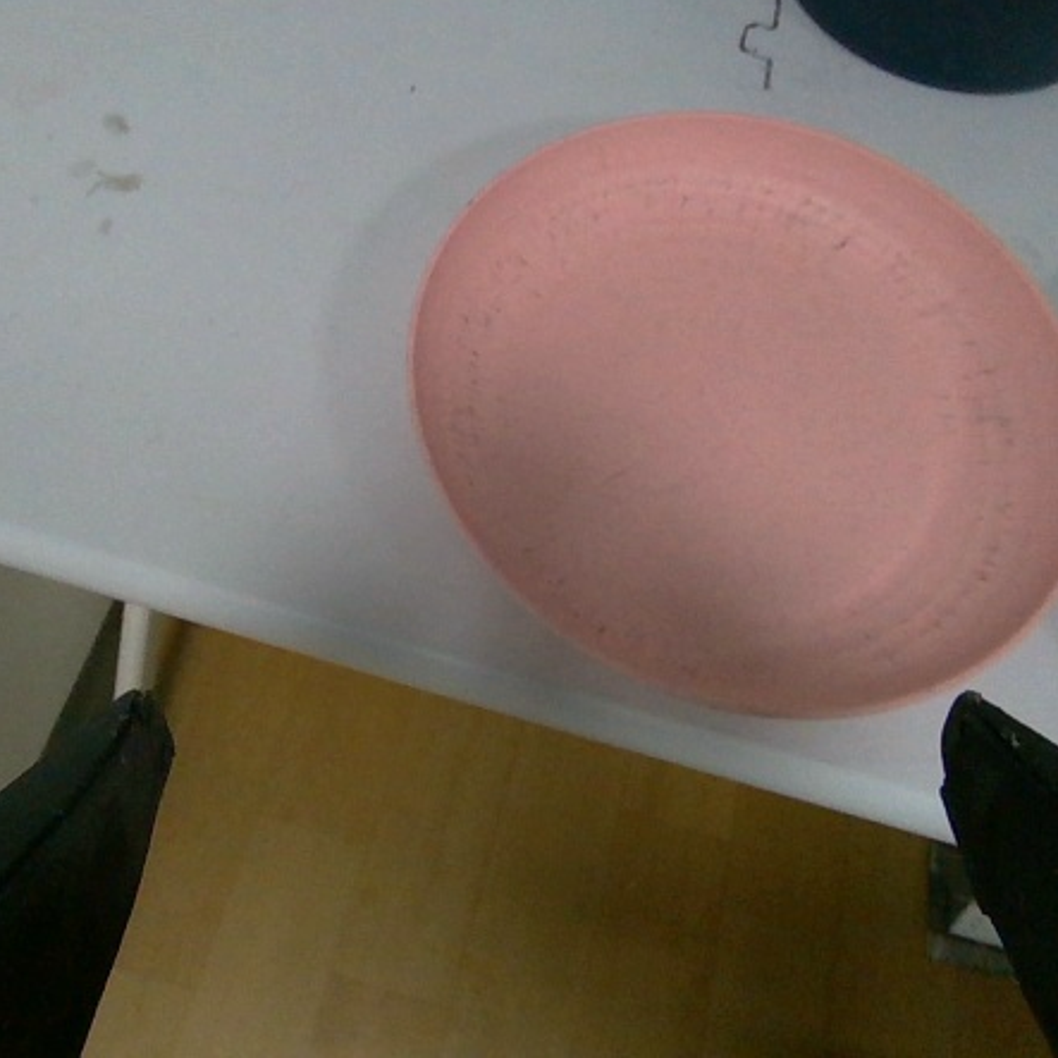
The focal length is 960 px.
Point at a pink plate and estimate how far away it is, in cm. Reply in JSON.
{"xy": [751, 404], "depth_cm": 33.7}
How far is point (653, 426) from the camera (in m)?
0.328
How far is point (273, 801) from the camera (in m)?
0.996
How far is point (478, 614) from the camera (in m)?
0.296
